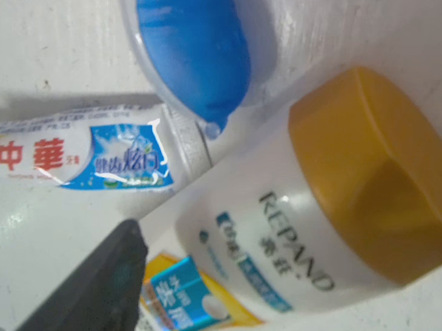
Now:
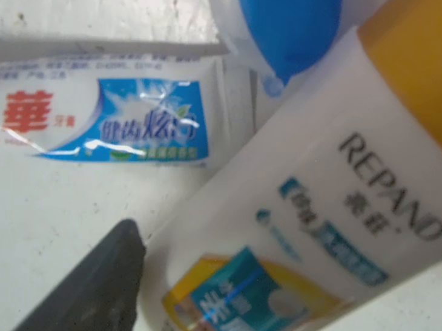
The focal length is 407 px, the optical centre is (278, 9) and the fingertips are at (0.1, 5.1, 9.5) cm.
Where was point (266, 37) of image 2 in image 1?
[186, 94]
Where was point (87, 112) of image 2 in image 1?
[85, 153]
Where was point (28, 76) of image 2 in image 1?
[47, 128]
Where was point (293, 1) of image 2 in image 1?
[196, 58]
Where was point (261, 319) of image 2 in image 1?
[197, 314]
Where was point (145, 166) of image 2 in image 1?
[130, 192]
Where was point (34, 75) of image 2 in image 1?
[51, 126]
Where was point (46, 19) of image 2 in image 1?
[61, 82]
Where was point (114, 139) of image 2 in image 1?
[105, 172]
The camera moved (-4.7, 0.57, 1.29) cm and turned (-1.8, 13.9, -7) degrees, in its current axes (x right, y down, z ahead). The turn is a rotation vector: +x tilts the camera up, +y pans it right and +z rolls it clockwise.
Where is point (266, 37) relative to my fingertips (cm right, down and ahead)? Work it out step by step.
Match in image 1: (186, 94)
Lens distortion: small
With the camera's turn undone = (186, 94) rotated by (1.8, -13.9, 7) degrees = (65, 69)
Disparity in x = 65 - 266 = -201 px
Pixels from centre = 65 - 278 = -213 px
Depth = (focal length * move right - pixels from centre * move ahead) / disparity = (407 * (-4.7) - (-213) * 1.29) / (-201) = (-1912.9 - (-274.77)) / (-201) = -1638.13 / (-201) = 8.1 cm
Right of the camera = (x - centre x) * depth / focal length = (266 - 278) * 8.1 / 407 = -0.2 cm
Down from the camera = (y - centre y) * depth / focal length = (37 - 9) * 8.1 / 407 = 0.6 cm
From the fingertips = (right, down, depth) - fingertips = (-0.2, 0.6, 8.1) - (0.1, 5.1, 9.5) = (-0.3, -4.5, -1.4) cm
Is that point where the fingertips would close? no
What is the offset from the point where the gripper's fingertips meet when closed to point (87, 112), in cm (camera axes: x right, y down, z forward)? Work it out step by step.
Match in image 1: (85, 153)
Lens distortion: small
With the camera's turn undone = (85, 153) rotated by (1.8, -13.9, 7) degrees = (-71, 127)
Disparity in x = -71 - 87 = -158 px
Pixels from centre = -71 - 278 = -349 px
Depth = (focal length * move right - pixels from centre * move ahead) / disparity = (407 * (-4.7) - (-349) * 1.29) / (-158) = (-1912.9 - (-450.21)) / (-158) = -1462.69 / (-158) = 9.3 cm
Right of the camera: about -4.4 cm
Down from the camera: about 2.2 cm
From the fingertips = (right, down, depth) - fingertips = (-4.4, 2.2, 9.3) - (0.1, 5.1, 9.5) = (-4.5, -2.9, -0.2) cm
Is that point where the fingertips would close? no
